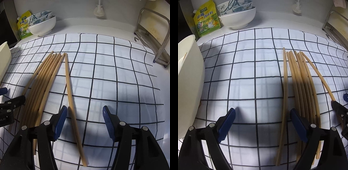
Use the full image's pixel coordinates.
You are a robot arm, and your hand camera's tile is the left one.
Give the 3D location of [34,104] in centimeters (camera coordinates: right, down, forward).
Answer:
(-9.5, 3.5, 12.6)

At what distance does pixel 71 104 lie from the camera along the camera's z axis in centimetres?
12.8

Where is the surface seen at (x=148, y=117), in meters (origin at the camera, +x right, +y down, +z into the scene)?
(0.120, 0.059, 0.107)

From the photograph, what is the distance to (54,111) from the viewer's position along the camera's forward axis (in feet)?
0.405

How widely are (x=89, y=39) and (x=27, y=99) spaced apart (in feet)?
0.702

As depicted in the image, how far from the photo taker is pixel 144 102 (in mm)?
123

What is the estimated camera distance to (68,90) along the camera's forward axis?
141 millimetres

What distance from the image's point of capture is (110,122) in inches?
3.07

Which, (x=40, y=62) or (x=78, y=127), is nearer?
(x=78, y=127)

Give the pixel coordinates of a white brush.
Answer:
[99,10]

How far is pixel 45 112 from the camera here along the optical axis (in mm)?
123

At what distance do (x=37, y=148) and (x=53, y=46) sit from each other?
0.866 ft

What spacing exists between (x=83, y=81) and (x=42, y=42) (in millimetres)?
220

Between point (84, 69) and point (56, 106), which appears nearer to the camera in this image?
point (56, 106)

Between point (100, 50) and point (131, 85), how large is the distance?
0.116m

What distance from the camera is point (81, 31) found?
0.276 m

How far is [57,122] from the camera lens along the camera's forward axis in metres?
0.075

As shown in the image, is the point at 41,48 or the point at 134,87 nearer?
the point at 134,87
